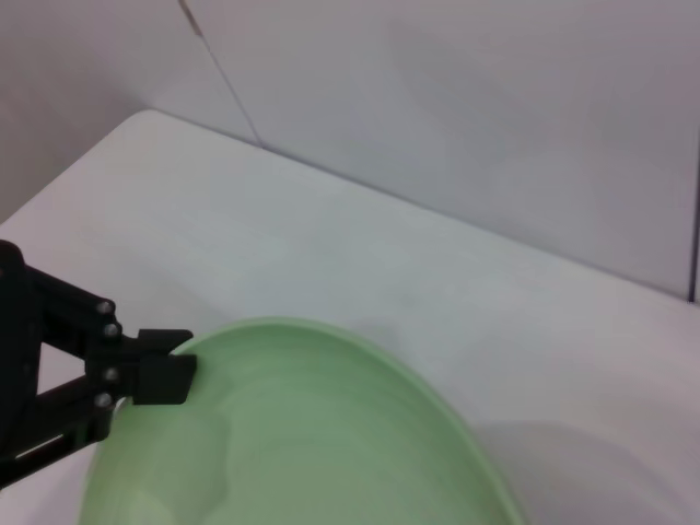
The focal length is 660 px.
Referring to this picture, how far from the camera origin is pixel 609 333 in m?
0.39

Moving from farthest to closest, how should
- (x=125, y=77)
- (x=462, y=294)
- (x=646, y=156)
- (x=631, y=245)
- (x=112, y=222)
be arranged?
1. (x=125, y=77)
2. (x=112, y=222)
3. (x=462, y=294)
4. (x=631, y=245)
5. (x=646, y=156)

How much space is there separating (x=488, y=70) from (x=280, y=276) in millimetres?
232

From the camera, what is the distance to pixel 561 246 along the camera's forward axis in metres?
0.43

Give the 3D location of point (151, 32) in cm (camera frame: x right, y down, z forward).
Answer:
(-18.4, -20.7, 59.7)

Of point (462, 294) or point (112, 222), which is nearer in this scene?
point (462, 294)

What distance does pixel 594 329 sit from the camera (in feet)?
1.30

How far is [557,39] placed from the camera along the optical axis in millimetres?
312

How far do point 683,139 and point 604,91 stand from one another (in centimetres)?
4.2

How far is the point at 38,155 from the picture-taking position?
1251mm

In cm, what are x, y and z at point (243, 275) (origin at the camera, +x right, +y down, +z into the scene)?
(-9.1, 0.9, 52.6)

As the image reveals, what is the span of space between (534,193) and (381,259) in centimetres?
12.8

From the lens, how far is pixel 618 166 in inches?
13.65

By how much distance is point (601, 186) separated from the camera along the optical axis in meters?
0.37

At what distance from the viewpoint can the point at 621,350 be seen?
383 millimetres

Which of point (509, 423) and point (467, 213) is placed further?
point (467, 213)

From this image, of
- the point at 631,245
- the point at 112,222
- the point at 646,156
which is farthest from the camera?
the point at 112,222

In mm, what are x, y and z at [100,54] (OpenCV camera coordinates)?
(-278, -227, 724)

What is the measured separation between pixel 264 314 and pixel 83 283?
0.647 feet

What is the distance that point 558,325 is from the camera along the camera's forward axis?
0.41 metres

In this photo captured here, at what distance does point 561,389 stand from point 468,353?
6.0cm

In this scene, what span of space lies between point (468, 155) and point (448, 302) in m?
0.10

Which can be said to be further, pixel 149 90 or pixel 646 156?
pixel 149 90
